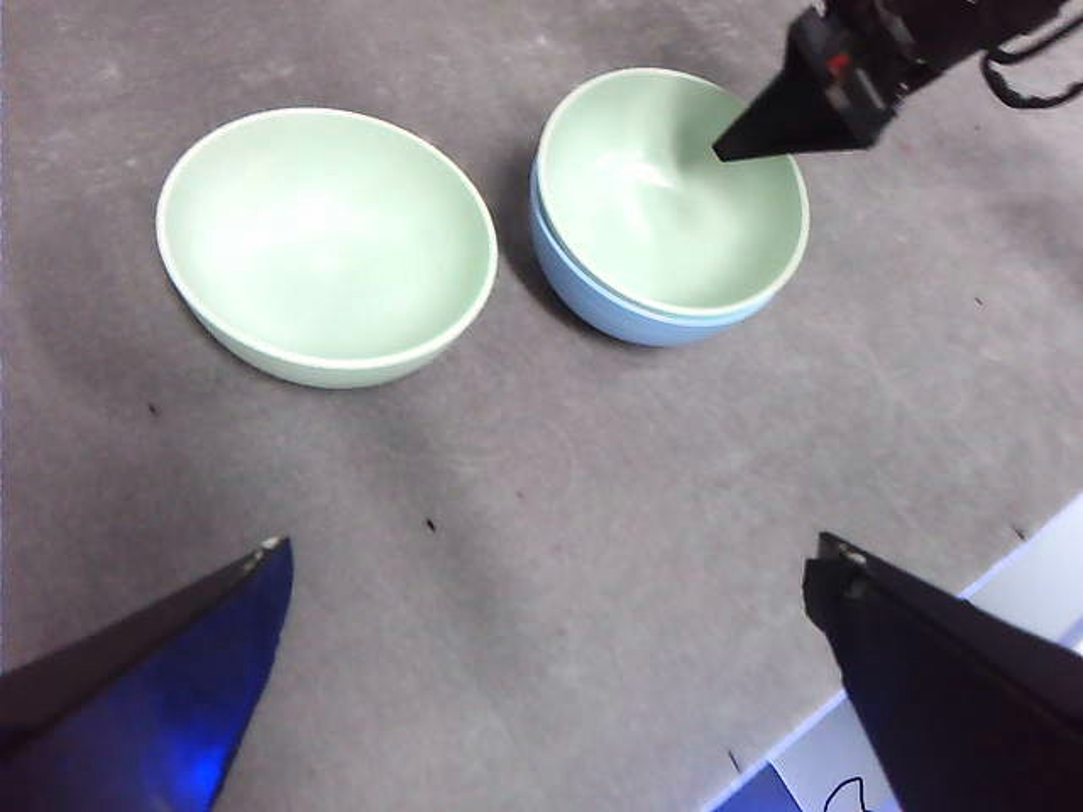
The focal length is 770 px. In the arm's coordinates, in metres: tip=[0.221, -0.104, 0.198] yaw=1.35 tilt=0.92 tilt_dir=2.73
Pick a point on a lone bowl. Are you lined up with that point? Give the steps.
Lone bowl: pixel (325, 241)
Spot straight below the gripper: (431, 731)
Gap right in the picture: about -0.070 m
Gap up in the picture: about 0.218 m
Picture right, in the arm's axes = (cos(yaw), sin(yaw)) = (cos(1.35), sin(1.35)) = (0.219, 0.976)
Picture up, in the arm's axes = (-sin(yaw), cos(yaw)) = (-0.976, 0.219)
Move = gap right * picture right + gap up * picture up = -0.070 * (0.219, 0.976) + 0.218 * (-0.976, 0.219) = (-0.228, -0.021) m
Goal = tip + move = (0.221, -0.104) + (-0.228, -0.021) = (-0.007, -0.125) m
Length of the move = sqrt((-0.228)^2 + (-0.021)^2) = 0.229 m
Lined up (within 0.02 m)? 0.229 >= 0.02, so no
